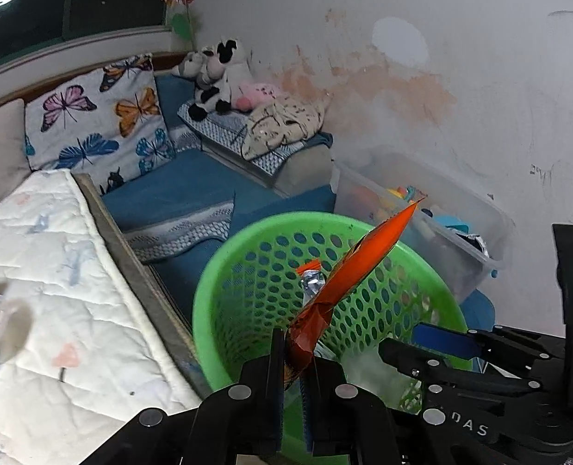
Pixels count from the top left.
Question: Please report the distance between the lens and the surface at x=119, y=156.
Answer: 89.8 cm

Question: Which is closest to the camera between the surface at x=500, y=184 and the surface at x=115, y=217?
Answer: the surface at x=500, y=184

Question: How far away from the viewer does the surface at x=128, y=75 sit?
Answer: 84.3 cm

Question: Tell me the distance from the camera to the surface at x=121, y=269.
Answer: 24.6 cm

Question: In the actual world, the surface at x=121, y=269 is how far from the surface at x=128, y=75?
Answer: 97.9 cm

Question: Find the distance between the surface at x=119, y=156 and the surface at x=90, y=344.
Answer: 93.6 cm

